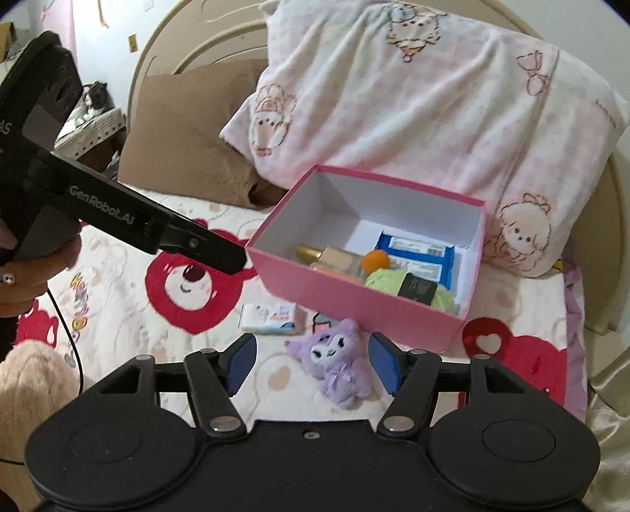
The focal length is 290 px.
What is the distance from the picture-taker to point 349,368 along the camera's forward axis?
0.335 metres

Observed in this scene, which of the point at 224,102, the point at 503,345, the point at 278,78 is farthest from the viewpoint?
the point at 224,102

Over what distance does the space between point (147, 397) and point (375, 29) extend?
0.508 metres

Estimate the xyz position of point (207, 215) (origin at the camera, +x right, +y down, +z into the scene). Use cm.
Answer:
(-22.7, -12.5, 60.4)

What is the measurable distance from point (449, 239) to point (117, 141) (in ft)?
5.402

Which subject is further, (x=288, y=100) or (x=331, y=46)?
(x=288, y=100)

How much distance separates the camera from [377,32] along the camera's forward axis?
13.04 inches

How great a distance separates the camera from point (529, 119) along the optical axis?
0.281 metres

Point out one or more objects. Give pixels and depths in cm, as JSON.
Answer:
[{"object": "brown cushion", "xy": [189, 138], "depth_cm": 60.2}, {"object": "purple plush toy", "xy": [335, 364], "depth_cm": 33.6}, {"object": "pink box", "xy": [354, 299], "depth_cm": 34.3}, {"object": "small white packet", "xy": [270, 317], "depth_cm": 41.3}]

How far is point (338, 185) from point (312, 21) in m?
0.303

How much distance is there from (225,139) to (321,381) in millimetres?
497

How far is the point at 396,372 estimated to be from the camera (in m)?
0.097

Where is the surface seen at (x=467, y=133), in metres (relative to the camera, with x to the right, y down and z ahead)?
(0.231, -0.204, 0.352)

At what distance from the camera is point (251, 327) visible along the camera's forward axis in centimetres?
40.7

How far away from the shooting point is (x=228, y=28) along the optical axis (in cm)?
52.8

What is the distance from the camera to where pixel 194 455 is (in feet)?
0.151

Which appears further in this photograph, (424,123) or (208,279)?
(208,279)

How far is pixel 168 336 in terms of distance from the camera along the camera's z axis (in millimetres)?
423
